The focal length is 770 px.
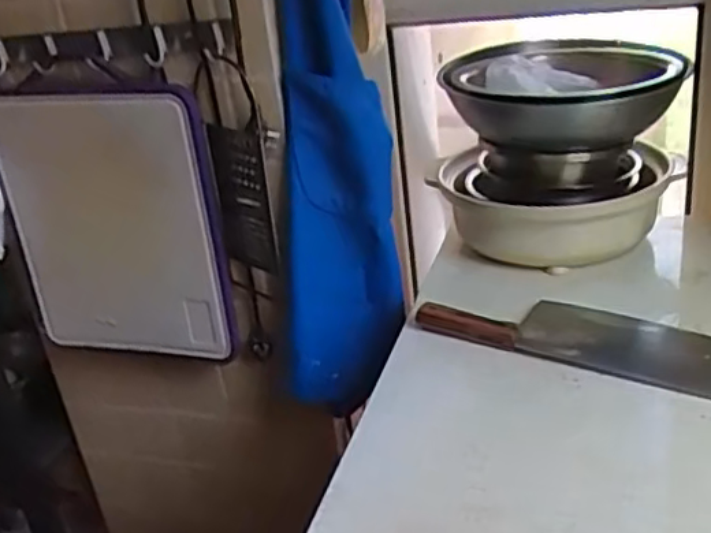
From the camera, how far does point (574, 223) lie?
90.0cm

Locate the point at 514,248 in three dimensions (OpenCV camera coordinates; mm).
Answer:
(203, -24, 970)

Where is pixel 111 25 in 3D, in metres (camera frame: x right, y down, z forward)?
(-0.285, -0.282, 0.909)

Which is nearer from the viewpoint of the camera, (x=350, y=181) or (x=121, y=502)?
(x=350, y=181)

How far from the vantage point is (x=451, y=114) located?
1.990 m

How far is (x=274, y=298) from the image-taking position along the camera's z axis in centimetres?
99.7

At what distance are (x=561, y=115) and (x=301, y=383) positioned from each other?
478 mm

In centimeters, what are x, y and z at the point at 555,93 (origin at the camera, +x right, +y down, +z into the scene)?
(22.4, -19.3, 84.9)

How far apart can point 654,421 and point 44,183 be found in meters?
0.782

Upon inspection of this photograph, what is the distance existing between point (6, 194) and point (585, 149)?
746 mm

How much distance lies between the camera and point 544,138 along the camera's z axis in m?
0.888

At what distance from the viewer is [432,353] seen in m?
0.850

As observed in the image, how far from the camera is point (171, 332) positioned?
105.5 cm

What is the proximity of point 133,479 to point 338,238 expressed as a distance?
600 mm

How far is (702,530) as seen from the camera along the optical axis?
0.559 metres

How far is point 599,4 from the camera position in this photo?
41.33 inches

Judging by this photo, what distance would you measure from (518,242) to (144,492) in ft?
2.475

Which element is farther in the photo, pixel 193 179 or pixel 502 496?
pixel 193 179

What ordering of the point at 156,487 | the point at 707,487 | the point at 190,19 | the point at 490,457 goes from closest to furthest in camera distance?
1. the point at 707,487
2. the point at 490,457
3. the point at 190,19
4. the point at 156,487

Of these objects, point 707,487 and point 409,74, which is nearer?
point 707,487

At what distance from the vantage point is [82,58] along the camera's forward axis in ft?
3.039

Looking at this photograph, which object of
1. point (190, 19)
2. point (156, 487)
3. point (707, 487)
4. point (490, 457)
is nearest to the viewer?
point (707, 487)

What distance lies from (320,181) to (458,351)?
0.267 m
